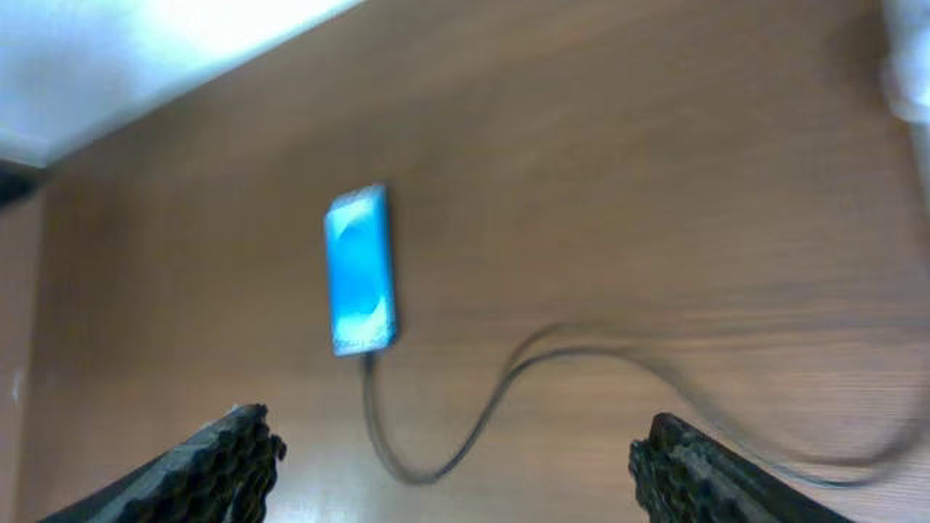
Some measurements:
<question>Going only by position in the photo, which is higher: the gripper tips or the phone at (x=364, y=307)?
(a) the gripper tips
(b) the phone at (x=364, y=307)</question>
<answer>(b)</answer>
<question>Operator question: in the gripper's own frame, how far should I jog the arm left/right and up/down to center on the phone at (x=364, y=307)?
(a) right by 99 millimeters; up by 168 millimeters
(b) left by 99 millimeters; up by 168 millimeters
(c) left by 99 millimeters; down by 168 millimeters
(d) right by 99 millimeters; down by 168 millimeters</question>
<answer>(c)</answer>
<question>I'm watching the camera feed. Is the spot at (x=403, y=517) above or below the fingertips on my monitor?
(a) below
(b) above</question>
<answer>(a)</answer>
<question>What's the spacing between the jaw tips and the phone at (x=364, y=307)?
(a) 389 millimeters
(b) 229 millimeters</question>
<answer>(a)</answer>
